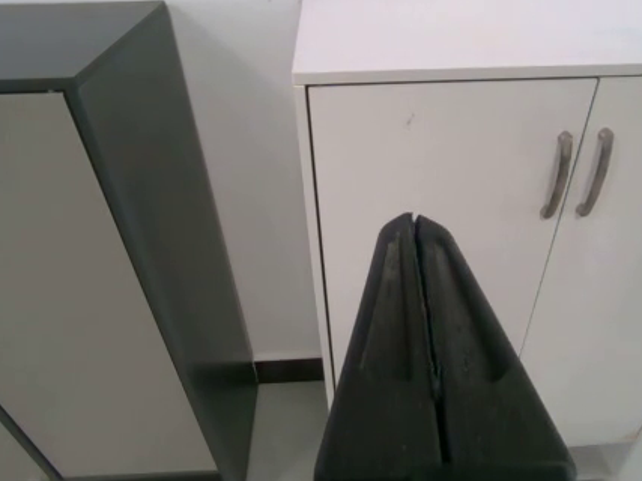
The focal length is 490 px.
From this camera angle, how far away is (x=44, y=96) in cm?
40.0

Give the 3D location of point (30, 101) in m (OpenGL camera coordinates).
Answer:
(-0.219, 0.105, -0.405)

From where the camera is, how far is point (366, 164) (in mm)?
434

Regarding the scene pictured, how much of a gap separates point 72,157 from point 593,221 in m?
0.48

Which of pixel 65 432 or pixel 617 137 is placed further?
pixel 65 432

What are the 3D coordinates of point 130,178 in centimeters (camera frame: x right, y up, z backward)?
(-17.5, 5.7, -48.3)

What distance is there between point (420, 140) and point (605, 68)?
0.16 m

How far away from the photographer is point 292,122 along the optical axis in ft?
2.31

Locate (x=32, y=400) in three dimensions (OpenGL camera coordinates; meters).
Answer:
(-0.357, -0.200, -0.652)

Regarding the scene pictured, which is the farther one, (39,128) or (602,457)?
(602,457)

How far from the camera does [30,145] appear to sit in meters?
0.43

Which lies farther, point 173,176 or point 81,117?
point 173,176

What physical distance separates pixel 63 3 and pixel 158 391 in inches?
18.55

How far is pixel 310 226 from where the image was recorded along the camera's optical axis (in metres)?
0.47

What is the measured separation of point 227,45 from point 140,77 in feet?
0.53

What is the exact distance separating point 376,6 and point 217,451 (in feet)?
2.09

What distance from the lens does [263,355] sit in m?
1.01

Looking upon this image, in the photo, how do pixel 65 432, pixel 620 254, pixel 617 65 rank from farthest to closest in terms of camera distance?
pixel 65 432 → pixel 620 254 → pixel 617 65

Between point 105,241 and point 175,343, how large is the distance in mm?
158

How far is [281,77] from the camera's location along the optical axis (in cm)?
66.1

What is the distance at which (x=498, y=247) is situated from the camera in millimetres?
497

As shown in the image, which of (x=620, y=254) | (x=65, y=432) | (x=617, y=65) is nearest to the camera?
(x=617, y=65)

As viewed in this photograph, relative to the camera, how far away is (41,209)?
465mm
